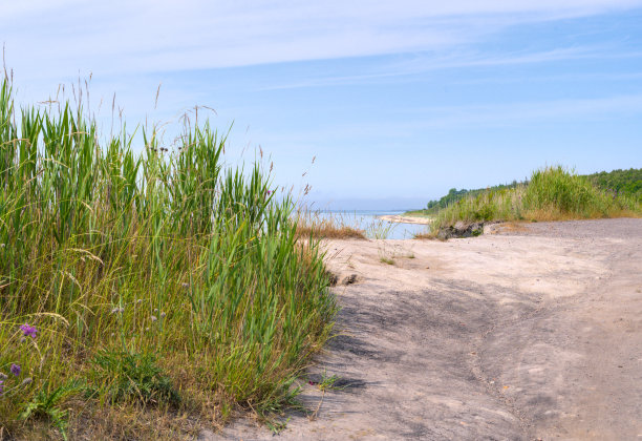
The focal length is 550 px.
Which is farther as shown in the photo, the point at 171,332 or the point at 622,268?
the point at 622,268

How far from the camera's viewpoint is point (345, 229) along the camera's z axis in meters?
10.5

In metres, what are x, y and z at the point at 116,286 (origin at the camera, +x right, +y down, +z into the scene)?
(-1.43, 0.46, 3.87)

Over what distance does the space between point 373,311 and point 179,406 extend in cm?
304

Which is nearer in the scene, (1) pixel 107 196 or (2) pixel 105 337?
(2) pixel 105 337

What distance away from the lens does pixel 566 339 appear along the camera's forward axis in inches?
206

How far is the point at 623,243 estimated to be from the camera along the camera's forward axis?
35.2 feet

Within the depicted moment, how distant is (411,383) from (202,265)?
1.71 m

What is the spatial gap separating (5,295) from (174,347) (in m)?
1.11

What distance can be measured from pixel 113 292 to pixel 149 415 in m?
1.18

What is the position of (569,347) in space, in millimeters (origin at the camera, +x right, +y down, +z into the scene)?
(2269, 1156, 5031)

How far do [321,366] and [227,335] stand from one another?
33.6 inches

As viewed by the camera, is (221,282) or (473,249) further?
(473,249)

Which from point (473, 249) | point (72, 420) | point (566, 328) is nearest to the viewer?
point (72, 420)

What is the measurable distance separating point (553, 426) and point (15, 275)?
12.0ft

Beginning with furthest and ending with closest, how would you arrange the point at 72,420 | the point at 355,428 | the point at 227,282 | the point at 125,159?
the point at 125,159, the point at 227,282, the point at 355,428, the point at 72,420

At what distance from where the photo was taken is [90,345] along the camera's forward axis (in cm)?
330

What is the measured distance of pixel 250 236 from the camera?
4.44 meters

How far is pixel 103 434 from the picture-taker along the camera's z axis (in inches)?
99.0

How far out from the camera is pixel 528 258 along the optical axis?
8.99 meters

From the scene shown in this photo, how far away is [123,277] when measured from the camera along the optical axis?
12.6ft

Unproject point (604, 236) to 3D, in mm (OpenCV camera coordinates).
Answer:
(6046, 346, 11719)

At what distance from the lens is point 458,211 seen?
16125 mm
